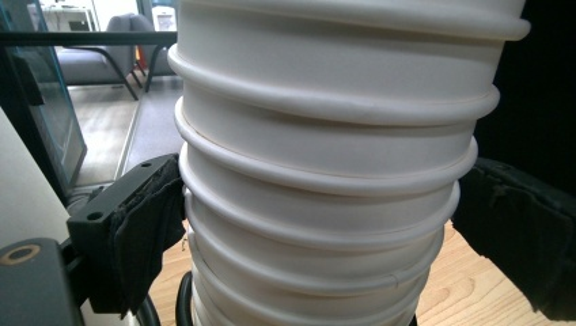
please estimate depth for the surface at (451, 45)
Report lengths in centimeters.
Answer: It's 4.3cm away.
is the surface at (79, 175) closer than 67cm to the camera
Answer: no
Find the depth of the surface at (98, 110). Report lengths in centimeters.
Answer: About 267.2cm.
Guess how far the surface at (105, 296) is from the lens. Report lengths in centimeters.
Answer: Approximately 6.7cm.
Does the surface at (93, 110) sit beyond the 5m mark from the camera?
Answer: no
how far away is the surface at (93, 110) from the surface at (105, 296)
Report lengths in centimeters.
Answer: Around 316.5cm.
